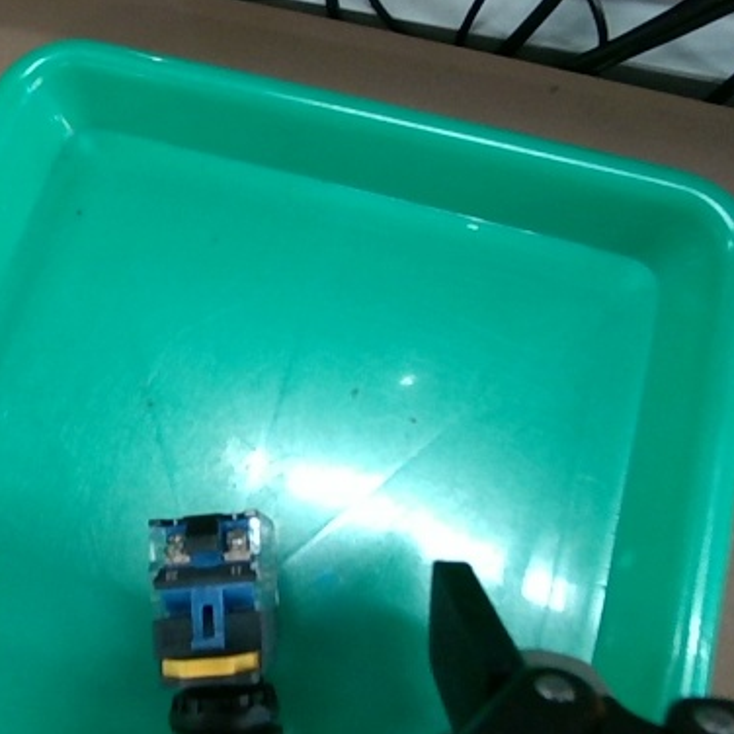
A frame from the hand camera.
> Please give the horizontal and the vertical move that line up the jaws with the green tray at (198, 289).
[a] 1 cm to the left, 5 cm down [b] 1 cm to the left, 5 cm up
b
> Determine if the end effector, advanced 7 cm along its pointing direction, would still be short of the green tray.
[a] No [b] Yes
b
